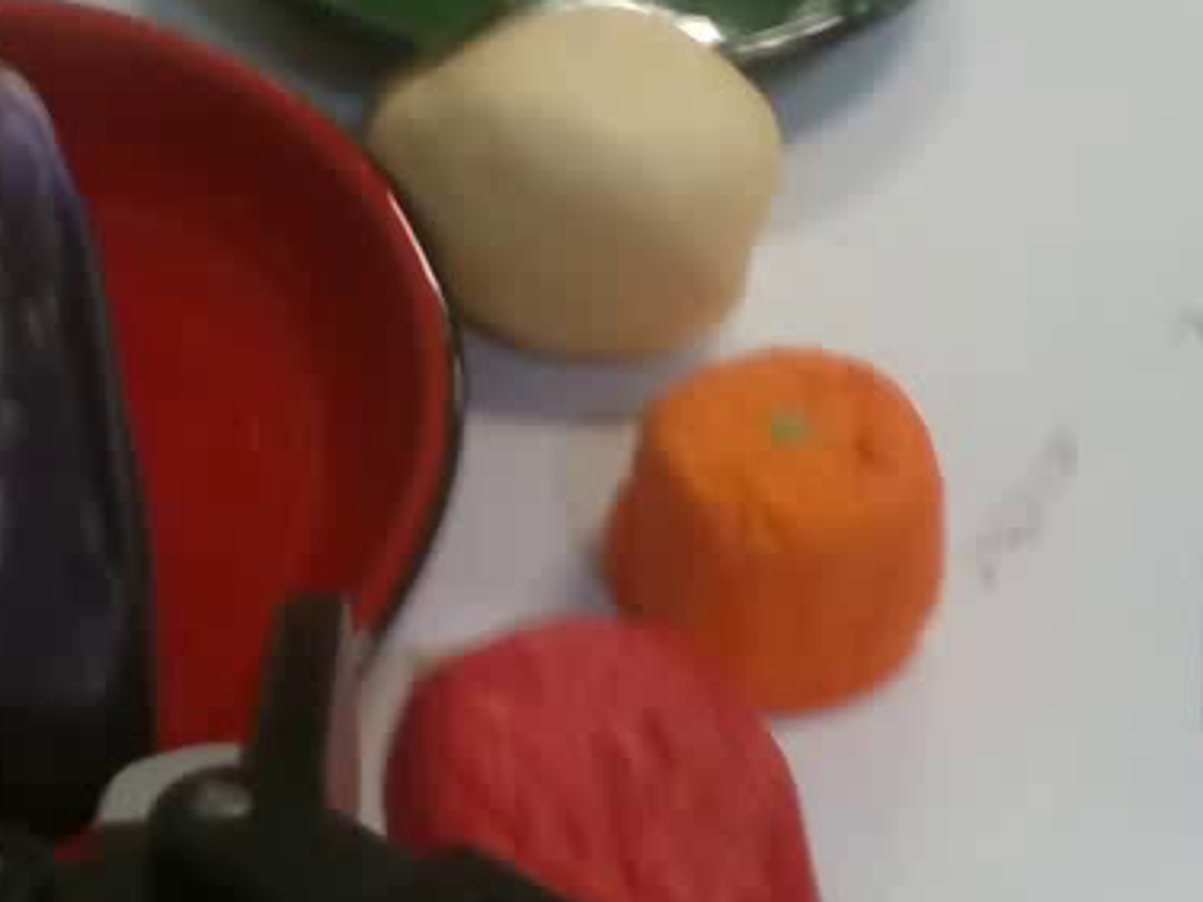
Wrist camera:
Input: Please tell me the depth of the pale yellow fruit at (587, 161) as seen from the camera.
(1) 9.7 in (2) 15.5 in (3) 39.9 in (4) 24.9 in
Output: 2
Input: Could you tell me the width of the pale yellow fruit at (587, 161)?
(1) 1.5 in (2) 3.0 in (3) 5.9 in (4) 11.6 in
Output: 2
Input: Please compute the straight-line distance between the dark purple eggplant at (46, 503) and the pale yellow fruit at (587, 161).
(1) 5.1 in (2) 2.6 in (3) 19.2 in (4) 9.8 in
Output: 1
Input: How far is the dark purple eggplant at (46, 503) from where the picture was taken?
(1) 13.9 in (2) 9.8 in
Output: 1
